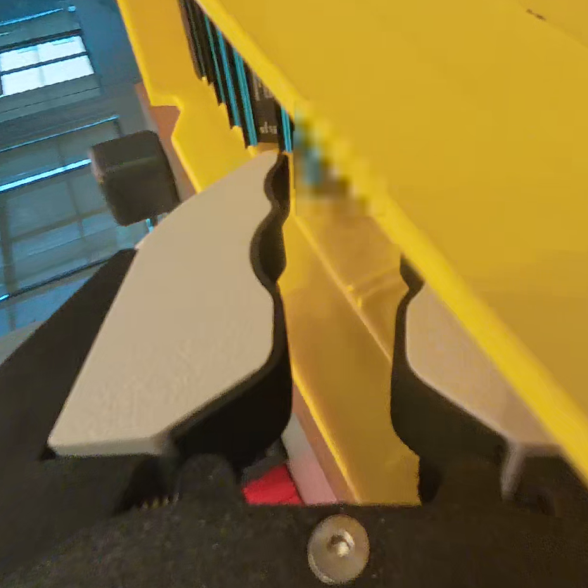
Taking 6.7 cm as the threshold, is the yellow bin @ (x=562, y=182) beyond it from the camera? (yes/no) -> no
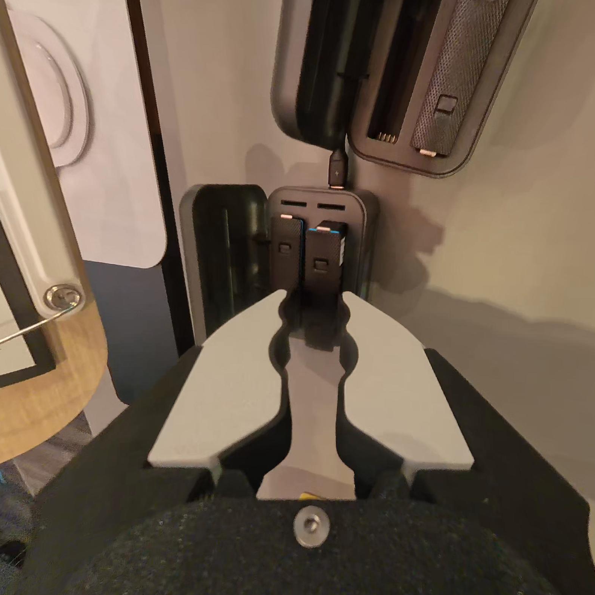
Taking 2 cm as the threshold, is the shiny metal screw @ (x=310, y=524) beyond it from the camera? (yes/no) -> yes
